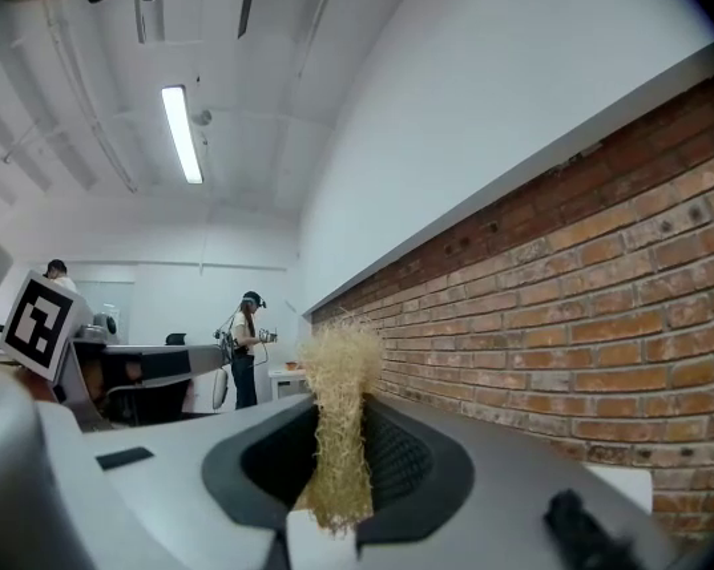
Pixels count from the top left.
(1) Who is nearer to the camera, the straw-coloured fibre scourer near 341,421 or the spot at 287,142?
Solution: The straw-coloured fibre scourer near 341,421 is the nearer one.
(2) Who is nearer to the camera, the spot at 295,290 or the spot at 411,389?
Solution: The spot at 411,389 is the nearer one.
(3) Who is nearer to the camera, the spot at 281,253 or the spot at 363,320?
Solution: The spot at 363,320 is the nearer one.
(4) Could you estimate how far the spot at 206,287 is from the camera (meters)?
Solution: About 2.36 m from the camera.
